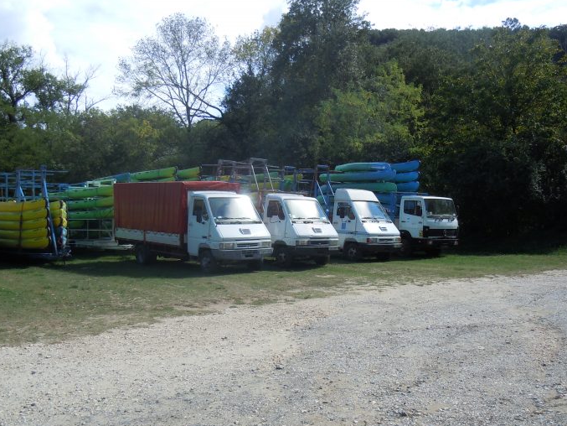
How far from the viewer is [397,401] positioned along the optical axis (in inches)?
238

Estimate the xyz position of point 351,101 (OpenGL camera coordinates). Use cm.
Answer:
(446, 729, -3817)

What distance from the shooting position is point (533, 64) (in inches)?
1107

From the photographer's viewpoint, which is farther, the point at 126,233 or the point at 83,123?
the point at 83,123

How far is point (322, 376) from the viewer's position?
691 cm

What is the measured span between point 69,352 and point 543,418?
6.17m

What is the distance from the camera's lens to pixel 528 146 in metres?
26.8

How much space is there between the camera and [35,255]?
20025 millimetres

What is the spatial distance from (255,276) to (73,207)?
11.0 metres

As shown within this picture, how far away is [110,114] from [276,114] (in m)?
16.2

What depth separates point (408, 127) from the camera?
39.8 meters

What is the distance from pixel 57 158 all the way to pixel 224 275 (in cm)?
3005

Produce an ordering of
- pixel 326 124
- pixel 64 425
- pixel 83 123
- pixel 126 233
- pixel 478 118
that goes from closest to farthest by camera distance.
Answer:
pixel 64 425 → pixel 126 233 → pixel 478 118 → pixel 326 124 → pixel 83 123

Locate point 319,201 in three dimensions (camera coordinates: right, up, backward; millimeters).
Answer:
(1498, 471, -24199)

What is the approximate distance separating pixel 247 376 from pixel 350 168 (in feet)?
64.7

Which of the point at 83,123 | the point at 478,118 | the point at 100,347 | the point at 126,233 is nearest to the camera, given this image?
the point at 100,347

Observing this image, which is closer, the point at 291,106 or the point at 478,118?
the point at 478,118

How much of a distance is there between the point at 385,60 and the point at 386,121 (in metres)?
10.9

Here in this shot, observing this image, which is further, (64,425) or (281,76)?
(281,76)

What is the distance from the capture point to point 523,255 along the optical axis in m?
24.5

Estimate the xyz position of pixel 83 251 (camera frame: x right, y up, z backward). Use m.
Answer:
(-8.46, -1.64, -24.76)

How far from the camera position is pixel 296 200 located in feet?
65.4

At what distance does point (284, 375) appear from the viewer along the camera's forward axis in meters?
7.03
